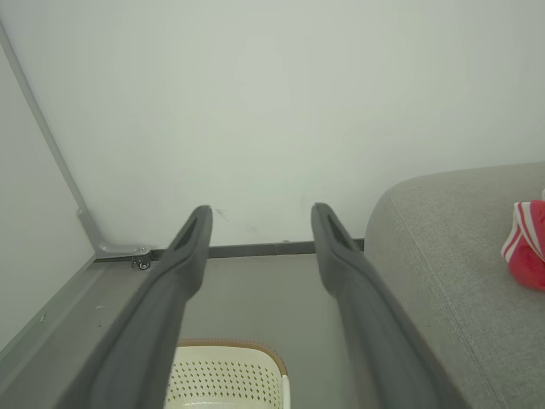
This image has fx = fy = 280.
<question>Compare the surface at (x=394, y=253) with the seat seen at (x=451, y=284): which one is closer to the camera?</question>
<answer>the seat seen at (x=451, y=284)</answer>
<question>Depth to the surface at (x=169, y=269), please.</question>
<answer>82 millimeters</answer>
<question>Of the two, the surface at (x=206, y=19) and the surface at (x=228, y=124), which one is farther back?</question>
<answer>the surface at (x=228, y=124)</answer>
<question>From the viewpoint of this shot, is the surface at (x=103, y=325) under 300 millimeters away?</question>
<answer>no</answer>
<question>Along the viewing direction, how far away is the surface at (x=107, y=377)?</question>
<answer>52 millimeters</answer>
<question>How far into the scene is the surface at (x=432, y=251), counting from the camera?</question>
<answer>369 millimeters</answer>
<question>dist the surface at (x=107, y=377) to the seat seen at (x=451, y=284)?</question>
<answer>357 millimeters</answer>
